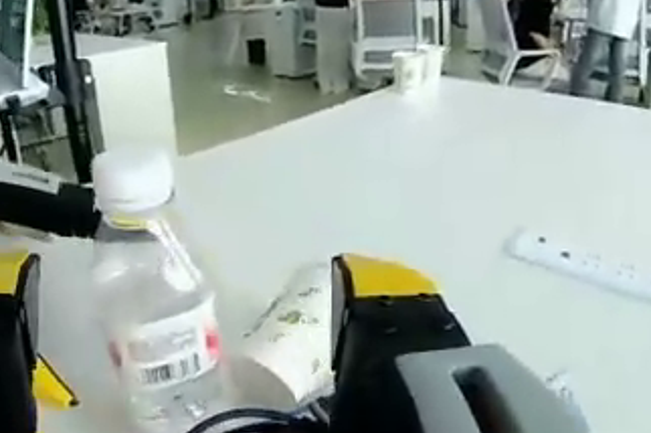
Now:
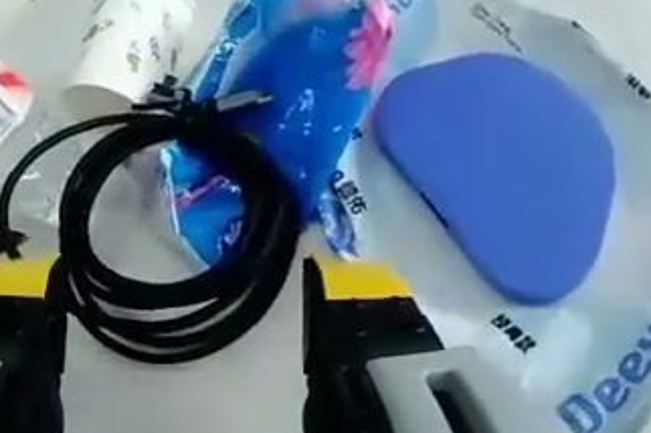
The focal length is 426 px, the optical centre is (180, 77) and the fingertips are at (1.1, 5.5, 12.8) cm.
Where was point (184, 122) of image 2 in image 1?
[324, 427]
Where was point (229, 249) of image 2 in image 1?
out of view
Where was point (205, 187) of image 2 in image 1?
out of view
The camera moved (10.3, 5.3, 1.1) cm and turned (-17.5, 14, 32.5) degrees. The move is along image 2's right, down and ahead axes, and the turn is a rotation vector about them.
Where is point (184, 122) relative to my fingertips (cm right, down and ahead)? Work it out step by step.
In image 1: (324, 427)
Lens distortion: too large to triangulate
Estimated depth ≈ 17.9 cm
Right of the camera = (x - centre x) * depth / focal length = (184 - 180) * 17.9 / 426 = 0.2 cm
Down from the camera = (y - centre y) * depth / focal length = (122 - 77) * 17.9 / 426 = 1.9 cm
From the fingertips = (right, down, depth) - fingertips = (0.2, 1.9, 17.9) - (1.1, 5.5, 12.8) = (-0.9, -3.6, 5.1) cm
Between the fingers? no
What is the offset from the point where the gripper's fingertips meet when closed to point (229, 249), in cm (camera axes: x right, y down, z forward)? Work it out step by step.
In image 1: out of view, so can't triangulate
Estimated depth ≈ 15.0 cm
Right of the camera ≈ 1.8 cm
Down from the camera ≈ 6.5 cm
From the fingertips = (right, down, depth) - fingertips = (1.8, 6.5, 15.0) - (1.1, 5.5, 12.8) = (0.7, 1.0, 2.2) cm
Between the fingers? no
